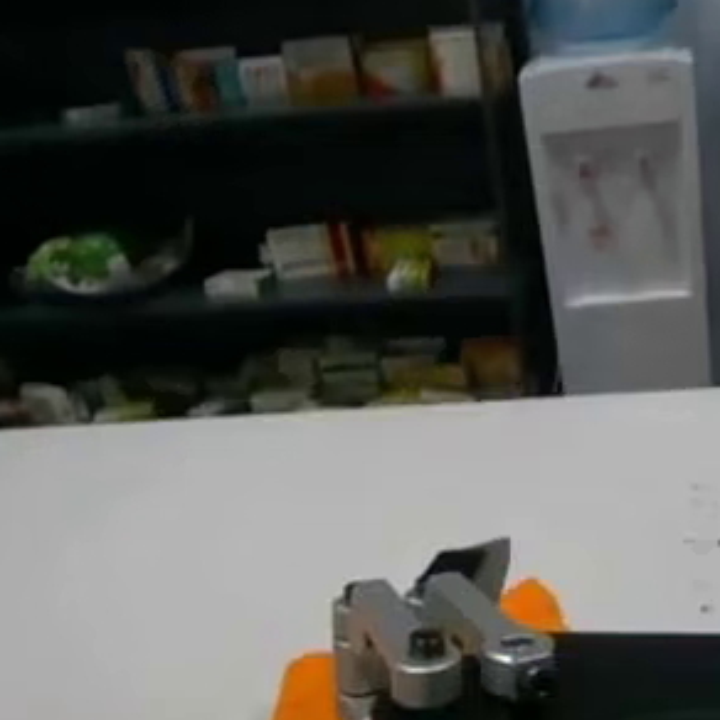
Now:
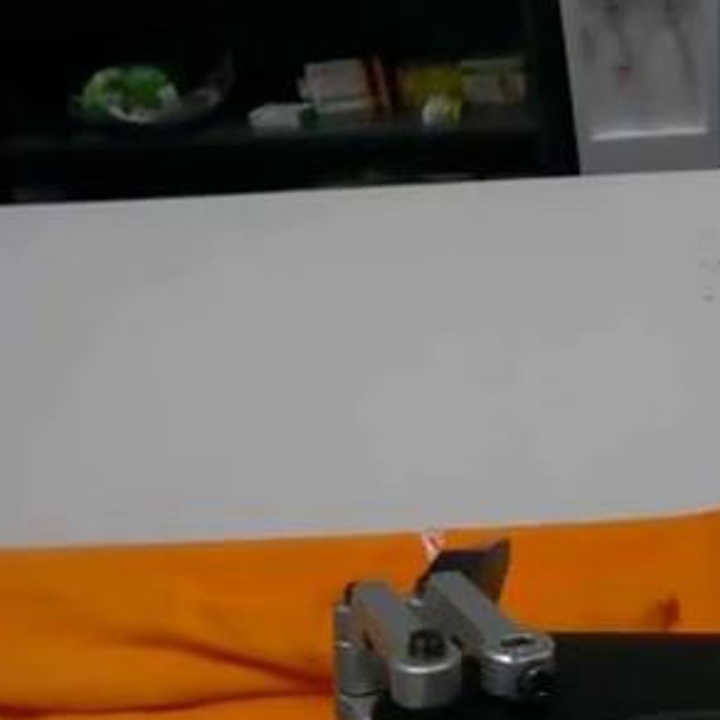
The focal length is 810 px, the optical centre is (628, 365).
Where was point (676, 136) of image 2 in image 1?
[658, 301]
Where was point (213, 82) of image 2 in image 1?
[169, 250]
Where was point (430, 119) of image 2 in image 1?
[396, 285]
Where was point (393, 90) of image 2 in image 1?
[358, 254]
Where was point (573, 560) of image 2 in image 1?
out of view
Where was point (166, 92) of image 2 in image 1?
[116, 262]
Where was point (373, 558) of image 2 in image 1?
out of view
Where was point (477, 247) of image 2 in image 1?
[386, 511]
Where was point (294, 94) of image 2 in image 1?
[255, 260]
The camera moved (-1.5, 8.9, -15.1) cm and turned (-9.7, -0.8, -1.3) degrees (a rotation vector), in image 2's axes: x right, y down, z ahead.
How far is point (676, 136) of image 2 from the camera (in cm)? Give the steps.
In image 1: (658, 301)
Lens distortion: small
With the camera's turn undone = (658, 301) rotated by (9.7, 0.8, 1.3) degrees = (673, 161)
Disparity in y = 161 - 136 = 25 px
Pixels from centre = 161 - 365 = -204 px
Depth = (focal length * move down - pixels from centre * move ahead) / disparity = (810 * 8.9 - (-204) * (-15.1)) / 25 = (7209 - 3080.4) / 25 = 4128.6 / 25 = 165.1 cm
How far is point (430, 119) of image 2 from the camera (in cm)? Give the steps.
In image 1: (396, 285)
Lens distortion: small
With the camera's turn undone = (396, 285) rotated by (9.7, 0.8, 1.3) degrees = (404, 138)
Disparity in x = 404 - 430 = -26 px
Pixels from centre = 404 - 628 = -224 px
Depth = (focal length * move right - pixels from centre * move ahead) / disparity = (810 * (-1.5) - (-224) * (-15.1)) / (-26) = (-1215 - 3382.4) / (-26) = -4597.4 / (-26) = 176.8 cm
